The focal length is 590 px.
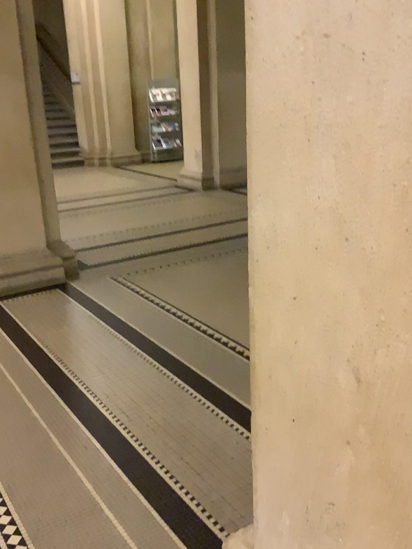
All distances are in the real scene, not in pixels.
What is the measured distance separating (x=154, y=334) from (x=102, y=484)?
1.48m

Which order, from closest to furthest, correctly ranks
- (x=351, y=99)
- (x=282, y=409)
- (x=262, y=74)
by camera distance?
(x=351, y=99), (x=262, y=74), (x=282, y=409)

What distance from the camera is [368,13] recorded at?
882 mm

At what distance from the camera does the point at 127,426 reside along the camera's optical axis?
2.79m

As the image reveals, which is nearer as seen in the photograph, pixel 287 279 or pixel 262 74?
pixel 262 74

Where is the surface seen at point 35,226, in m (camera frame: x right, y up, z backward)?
(-1.40, 0.39, -4.82)

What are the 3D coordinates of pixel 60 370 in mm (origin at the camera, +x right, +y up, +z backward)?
(-834, -552, -3364)

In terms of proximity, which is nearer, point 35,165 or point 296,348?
point 296,348

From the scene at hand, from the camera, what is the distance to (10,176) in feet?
15.1

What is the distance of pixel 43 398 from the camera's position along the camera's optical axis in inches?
121

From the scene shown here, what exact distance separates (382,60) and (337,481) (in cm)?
79

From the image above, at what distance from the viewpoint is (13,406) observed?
9.93ft

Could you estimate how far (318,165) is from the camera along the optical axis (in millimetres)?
1041

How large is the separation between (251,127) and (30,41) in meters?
3.93

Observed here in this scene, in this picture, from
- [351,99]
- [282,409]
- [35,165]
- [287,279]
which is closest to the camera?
[351,99]

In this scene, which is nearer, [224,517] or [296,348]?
[296,348]

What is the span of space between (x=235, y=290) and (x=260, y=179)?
128 inches

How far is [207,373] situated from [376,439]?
224cm

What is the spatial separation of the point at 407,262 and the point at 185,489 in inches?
67.7

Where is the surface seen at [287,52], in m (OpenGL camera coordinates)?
(0.14, 0.39, -1.04)

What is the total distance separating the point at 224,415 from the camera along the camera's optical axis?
2872mm

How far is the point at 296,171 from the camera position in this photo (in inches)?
43.0

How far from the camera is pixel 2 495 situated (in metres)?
2.34
